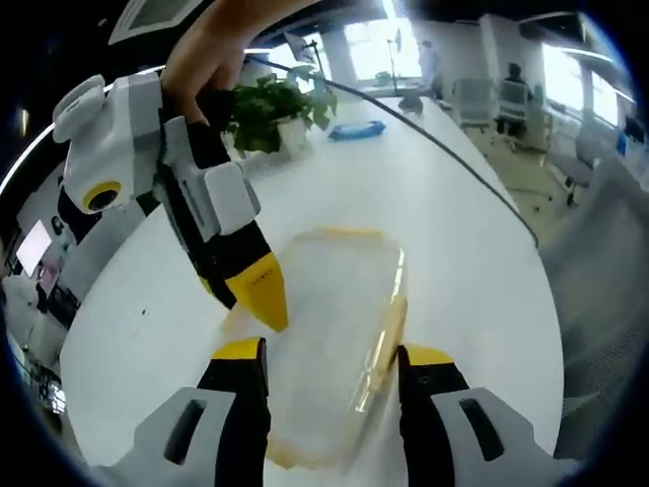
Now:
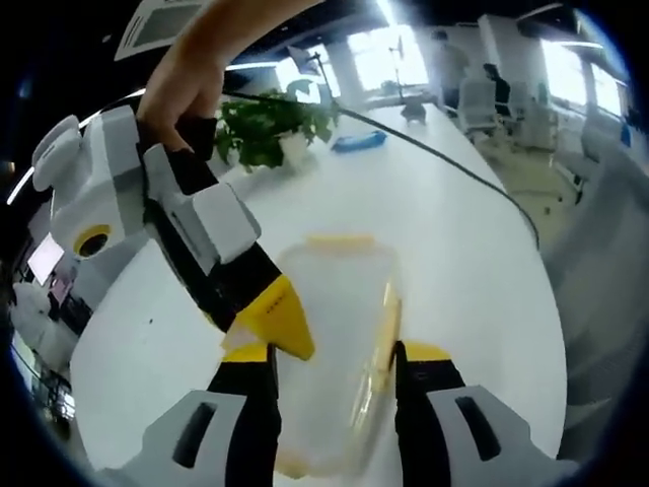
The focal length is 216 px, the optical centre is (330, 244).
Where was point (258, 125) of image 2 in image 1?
[256, 109]
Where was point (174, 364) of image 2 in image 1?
[173, 357]
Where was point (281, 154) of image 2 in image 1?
[279, 140]
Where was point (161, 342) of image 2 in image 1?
[157, 333]
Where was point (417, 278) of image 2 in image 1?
[422, 269]
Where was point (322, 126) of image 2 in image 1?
[321, 113]
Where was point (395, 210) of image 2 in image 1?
[397, 201]
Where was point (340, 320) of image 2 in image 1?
[348, 308]
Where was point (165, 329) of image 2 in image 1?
[160, 319]
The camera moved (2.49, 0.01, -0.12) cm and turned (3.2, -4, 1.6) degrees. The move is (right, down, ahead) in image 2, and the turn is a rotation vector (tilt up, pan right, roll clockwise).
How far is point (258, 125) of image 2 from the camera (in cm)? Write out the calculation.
In image 1: (256, 109)
Lens distortion: too large to triangulate
Depth ≈ 48.3 cm
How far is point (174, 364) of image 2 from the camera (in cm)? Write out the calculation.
In image 1: (173, 357)
Lens distortion: too large to triangulate
Depth ≈ 20.1 cm
